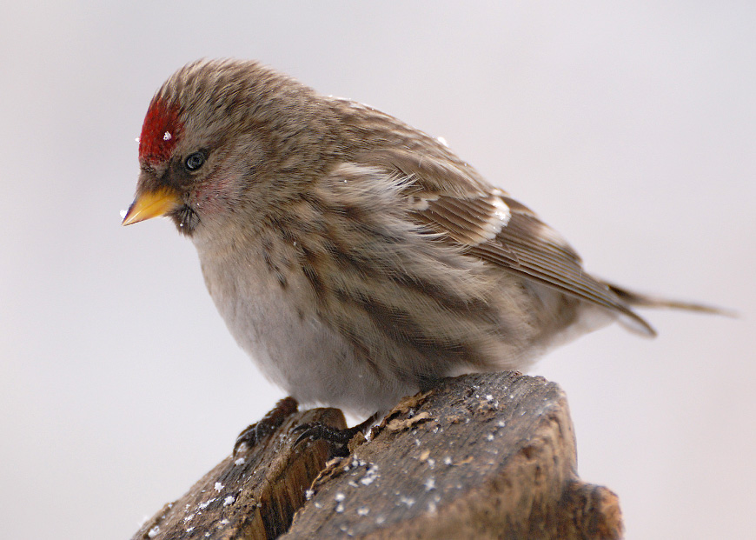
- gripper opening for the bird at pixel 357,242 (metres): 0.054
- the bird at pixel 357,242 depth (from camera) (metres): 0.197
